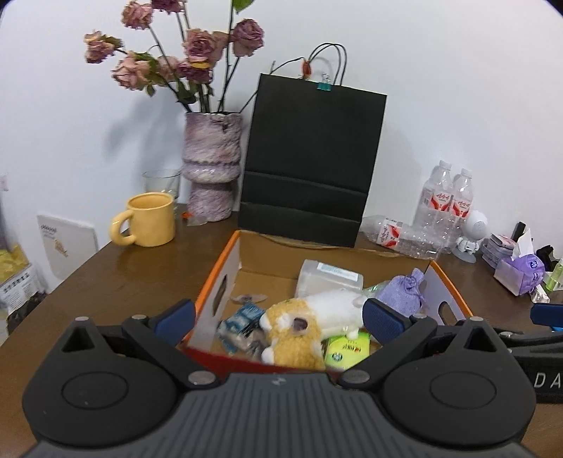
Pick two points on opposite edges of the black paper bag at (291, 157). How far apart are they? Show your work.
Physical size ≈ 24.8 cm
Endpoints: (247, 149), (372, 172)
Size in the image = √((372 - 247)² + (172 - 149)²) = 127 px
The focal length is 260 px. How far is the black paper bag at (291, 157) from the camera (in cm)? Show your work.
Depth = focal length · physical size / size in the image = 260 · 24.8 / 127 = 50.8 cm
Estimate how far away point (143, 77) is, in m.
0.359
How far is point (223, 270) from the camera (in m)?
0.320
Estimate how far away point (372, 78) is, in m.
0.498
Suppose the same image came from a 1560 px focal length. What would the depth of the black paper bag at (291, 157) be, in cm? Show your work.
Depth = focal length · physical size / size in the image = 1560 · 24.8 / 127 = 304.6 cm
